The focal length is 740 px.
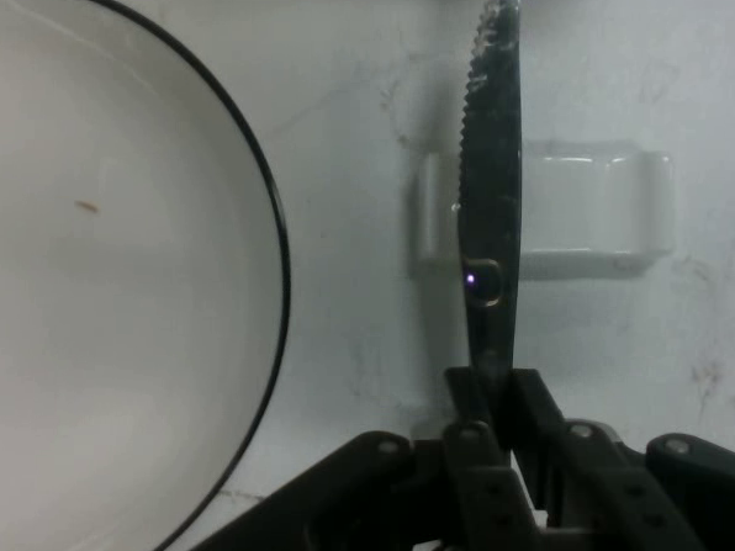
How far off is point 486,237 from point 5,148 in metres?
0.155

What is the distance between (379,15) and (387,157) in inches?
1.81

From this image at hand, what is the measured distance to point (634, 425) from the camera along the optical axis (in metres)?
0.222

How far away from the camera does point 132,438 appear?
22.4 cm

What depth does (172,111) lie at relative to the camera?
229 mm

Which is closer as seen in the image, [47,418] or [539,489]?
[539,489]

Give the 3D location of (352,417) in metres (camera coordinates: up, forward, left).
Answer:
(-0.043, 0.224, 0.005)

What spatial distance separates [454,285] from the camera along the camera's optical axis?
0.228m

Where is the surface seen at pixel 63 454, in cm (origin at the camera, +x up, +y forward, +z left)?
(-5.3, 22.4, 9.0)

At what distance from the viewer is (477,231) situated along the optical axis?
0.575ft

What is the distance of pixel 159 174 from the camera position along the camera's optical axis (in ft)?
0.760

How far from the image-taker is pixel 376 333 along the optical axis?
227 millimetres

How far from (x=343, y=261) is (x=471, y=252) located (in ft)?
0.204

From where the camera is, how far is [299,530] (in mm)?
107

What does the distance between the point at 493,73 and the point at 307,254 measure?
85 mm

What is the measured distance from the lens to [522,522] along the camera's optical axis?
10.2 centimetres

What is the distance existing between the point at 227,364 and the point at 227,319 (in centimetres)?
1.3

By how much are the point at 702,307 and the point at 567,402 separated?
0.162 feet

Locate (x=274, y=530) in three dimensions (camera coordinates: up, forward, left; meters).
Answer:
(-0.037, 0.107, 0.013)

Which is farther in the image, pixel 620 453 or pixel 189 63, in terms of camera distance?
pixel 189 63
